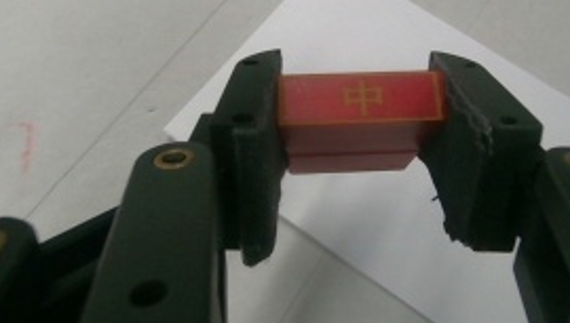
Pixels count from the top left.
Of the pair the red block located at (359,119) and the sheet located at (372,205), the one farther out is the sheet.
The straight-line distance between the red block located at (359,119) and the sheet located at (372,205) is nine centimetres.
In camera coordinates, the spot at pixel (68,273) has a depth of seven centimetres.
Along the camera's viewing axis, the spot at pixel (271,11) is nineteen centimetres out.
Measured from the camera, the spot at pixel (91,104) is eighteen centimetres away.
